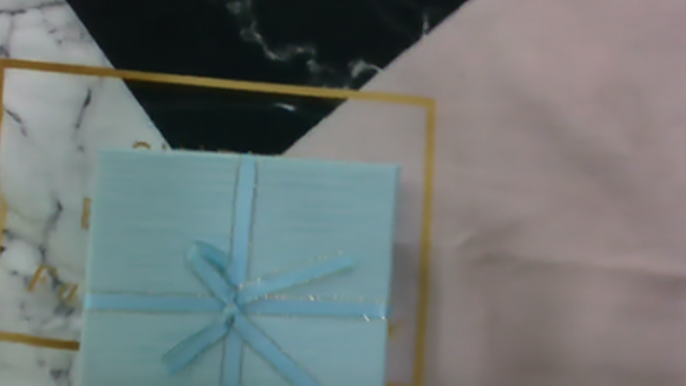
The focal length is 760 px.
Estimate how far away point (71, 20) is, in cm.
44.7
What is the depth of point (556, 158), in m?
0.444
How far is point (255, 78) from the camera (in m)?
0.447
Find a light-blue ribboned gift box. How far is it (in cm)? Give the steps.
Location: (242, 239)
Edge pixels: (88, 293), (386, 310)
Apparent span = sqrt((386 - 88)^2 + (310 - 293)^2) = 298 px
Actual span ≈ 14.7 cm
Distance = focal length * actual span / apparent span = 760 * 14.7 / 298 = 37.5 cm
